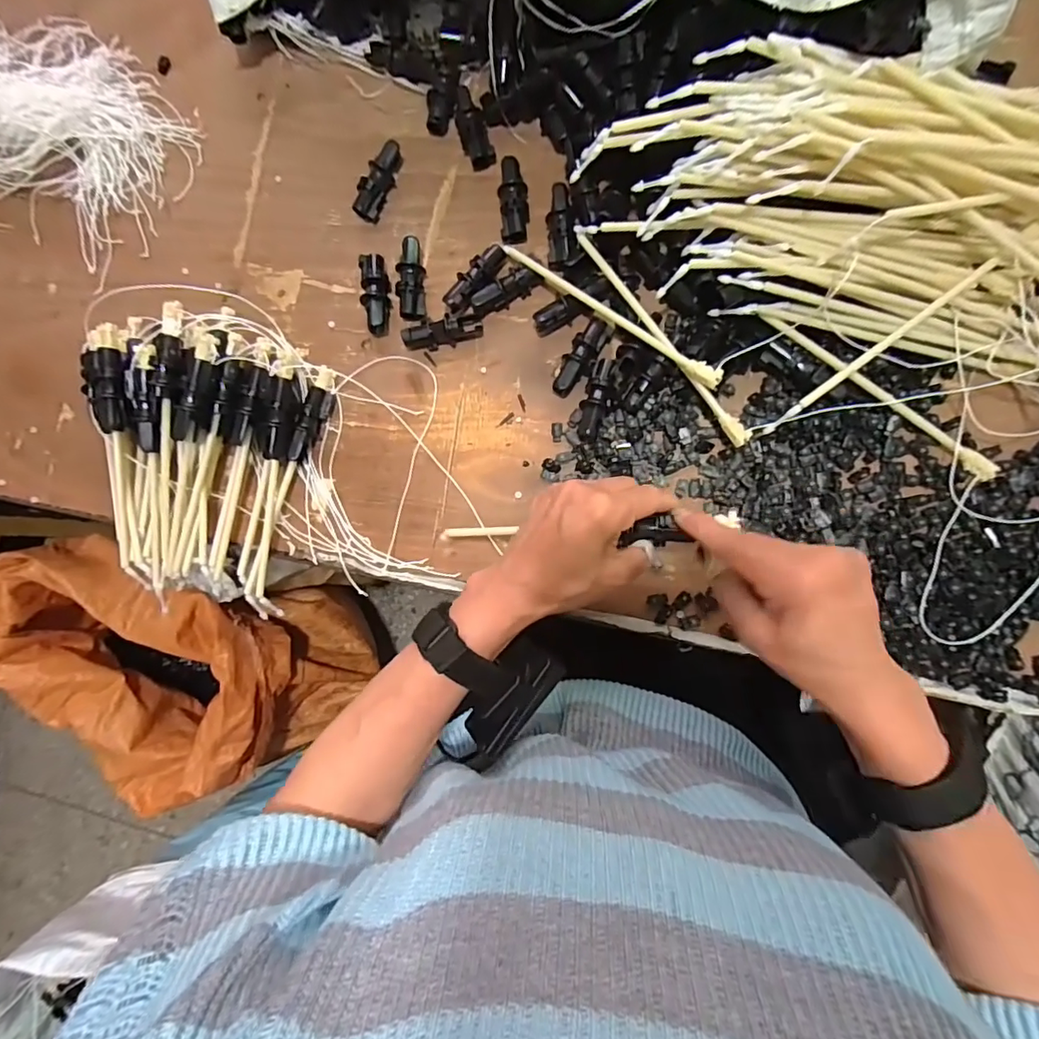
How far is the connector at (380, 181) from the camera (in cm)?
45.9
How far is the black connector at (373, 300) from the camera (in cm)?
45.2
